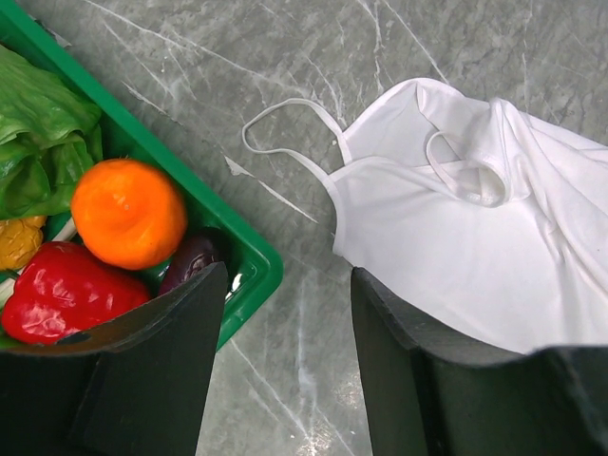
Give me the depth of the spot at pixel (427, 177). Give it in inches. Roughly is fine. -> 13 inches.
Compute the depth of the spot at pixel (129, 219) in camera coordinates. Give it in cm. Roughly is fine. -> 26 centimeters.
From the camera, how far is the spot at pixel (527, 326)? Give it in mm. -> 320 millimeters.
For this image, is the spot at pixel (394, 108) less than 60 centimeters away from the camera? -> Yes.
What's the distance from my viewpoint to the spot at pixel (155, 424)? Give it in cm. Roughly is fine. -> 8 centimeters.
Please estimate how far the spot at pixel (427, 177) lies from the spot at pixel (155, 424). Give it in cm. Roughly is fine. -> 30 centimeters.
